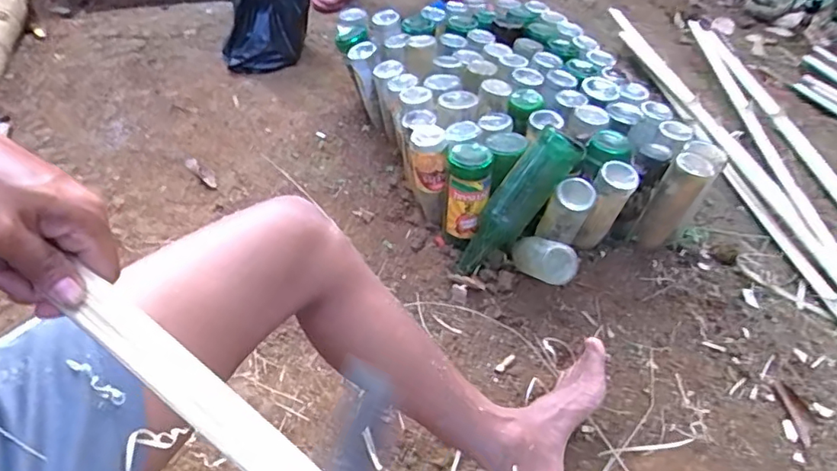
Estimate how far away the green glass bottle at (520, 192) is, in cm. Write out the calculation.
Edges: (569, 135), (458, 272)
Actual span ≈ 27.3 cm
Span in pixels = √((569 − 458)² + (272 − 135)²) = 176 px
Focal length ≈ 560 px
Depth = focal length × actual span ÷ span in pixels = 560 × 27.3 ÷ 176 = 86.9 cm
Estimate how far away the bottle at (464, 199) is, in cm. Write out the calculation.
Edges: (470, 143), (463, 241)
Actual span ≈ 16.0 cm
Span in pixels = √((470 − 463)² + (241 − 143)²) = 98 px
Depth = focal length × actual span ÷ span in pixels = 560 × 16.0 ÷ 98 = 91.4 cm
